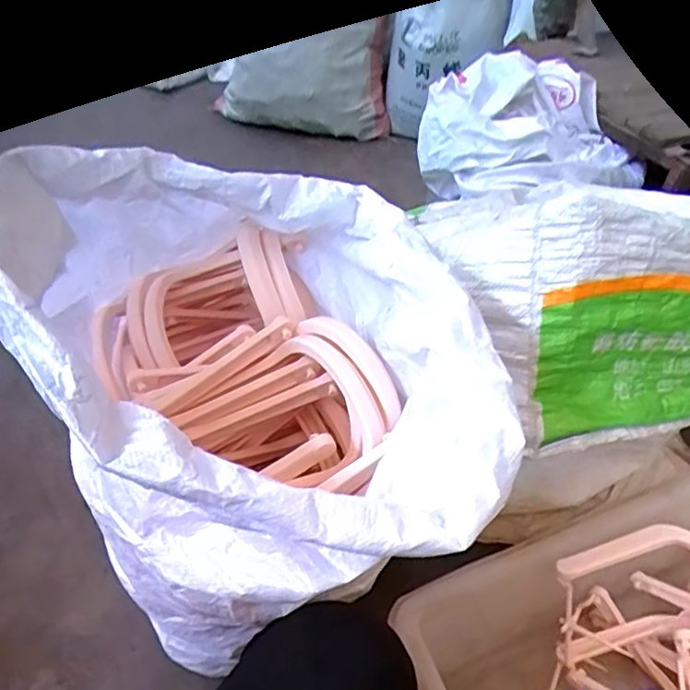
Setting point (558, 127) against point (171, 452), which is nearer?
point (171, 452)

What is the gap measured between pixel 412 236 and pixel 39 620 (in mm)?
763

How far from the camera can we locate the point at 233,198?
0.519m

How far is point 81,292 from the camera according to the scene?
19.37 inches

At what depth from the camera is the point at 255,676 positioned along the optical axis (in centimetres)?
38.8

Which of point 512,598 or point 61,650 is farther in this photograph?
point 61,650

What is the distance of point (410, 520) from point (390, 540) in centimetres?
1.9

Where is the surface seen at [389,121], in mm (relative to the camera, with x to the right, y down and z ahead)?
(158, -788, 1994)

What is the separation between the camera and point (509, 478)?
13.95 inches

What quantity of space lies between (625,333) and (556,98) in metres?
0.675

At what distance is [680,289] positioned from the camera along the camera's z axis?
0.564 m

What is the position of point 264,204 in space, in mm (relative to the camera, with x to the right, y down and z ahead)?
(-76, -132, 533)

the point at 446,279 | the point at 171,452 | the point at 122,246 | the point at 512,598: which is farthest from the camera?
the point at 512,598

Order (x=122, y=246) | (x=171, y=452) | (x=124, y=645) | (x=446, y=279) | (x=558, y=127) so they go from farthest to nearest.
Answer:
(x=558, y=127)
(x=124, y=645)
(x=122, y=246)
(x=446, y=279)
(x=171, y=452)

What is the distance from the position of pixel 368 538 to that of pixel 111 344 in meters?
0.470

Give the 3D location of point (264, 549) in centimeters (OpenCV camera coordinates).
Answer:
(-5.2, 13.1, 36.3)

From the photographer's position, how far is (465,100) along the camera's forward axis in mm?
1113

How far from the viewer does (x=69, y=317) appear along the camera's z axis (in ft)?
1.646

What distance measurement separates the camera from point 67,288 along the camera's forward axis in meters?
0.456

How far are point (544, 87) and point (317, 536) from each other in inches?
41.44

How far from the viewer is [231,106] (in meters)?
1.571

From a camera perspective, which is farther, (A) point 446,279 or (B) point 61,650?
(B) point 61,650

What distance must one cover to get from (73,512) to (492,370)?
2.514ft
